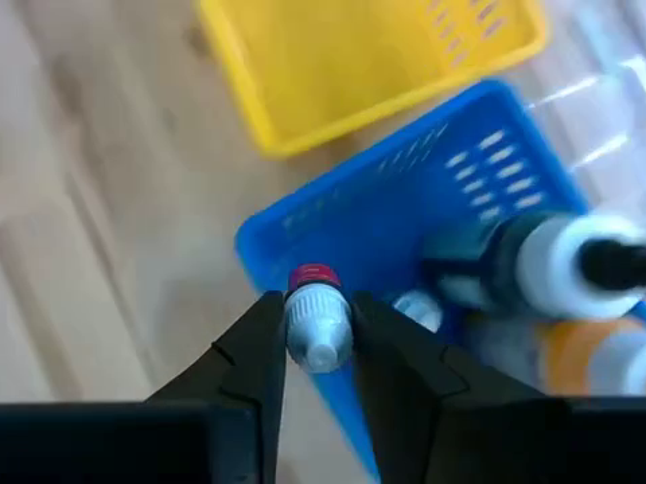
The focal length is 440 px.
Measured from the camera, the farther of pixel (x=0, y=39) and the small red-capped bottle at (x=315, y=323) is pixel (x=0, y=39).
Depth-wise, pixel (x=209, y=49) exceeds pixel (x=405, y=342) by 12.7 cm.
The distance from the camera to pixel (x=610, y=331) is 13.0 cm.
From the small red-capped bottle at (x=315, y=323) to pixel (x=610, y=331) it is 9.1 cm.
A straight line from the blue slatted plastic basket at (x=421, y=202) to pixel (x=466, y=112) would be 5.5 cm long.
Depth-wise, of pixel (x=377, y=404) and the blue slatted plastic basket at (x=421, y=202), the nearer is pixel (x=377, y=404).
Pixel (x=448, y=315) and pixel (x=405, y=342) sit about 12.6 cm from each other.
